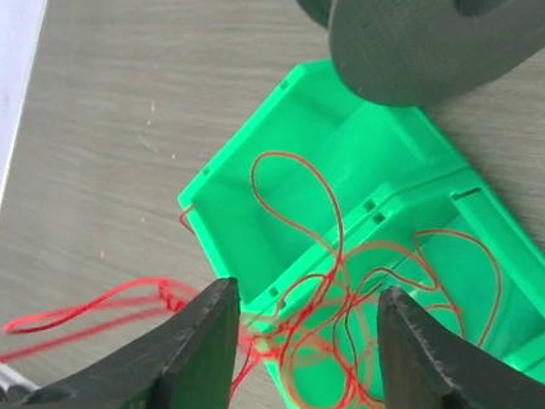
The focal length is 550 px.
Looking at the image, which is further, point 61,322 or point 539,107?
point 61,322

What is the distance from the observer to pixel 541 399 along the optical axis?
0.07m

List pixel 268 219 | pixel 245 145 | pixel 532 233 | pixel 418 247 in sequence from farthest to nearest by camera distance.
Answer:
pixel 268 219
pixel 245 145
pixel 418 247
pixel 532 233

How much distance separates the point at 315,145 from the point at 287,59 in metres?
0.09

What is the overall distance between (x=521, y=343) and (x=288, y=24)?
0.33m

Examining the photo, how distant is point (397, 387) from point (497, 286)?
27.4cm

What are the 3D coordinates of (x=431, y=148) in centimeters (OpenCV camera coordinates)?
(10.5, -3.7, 35.8)

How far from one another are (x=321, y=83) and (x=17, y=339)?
50.9 centimetres

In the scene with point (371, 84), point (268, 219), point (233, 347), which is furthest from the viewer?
point (268, 219)

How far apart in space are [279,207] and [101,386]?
39.3 cm

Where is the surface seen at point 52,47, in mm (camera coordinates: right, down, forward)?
(-272, -195, 718)

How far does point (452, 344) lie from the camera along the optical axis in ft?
0.32

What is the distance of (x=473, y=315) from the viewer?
36.0 cm

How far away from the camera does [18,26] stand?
2.626 feet

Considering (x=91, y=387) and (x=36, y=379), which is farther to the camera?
(x=36, y=379)

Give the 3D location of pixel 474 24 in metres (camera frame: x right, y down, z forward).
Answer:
(0.117, -0.103, 0.313)

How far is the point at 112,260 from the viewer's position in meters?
0.59

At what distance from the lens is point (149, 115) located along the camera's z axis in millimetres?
591

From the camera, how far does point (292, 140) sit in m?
0.43

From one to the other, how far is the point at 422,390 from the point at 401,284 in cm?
31.5

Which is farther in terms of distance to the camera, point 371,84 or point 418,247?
point 418,247

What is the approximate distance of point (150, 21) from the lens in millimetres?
612

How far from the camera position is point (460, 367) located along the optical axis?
3.33 inches
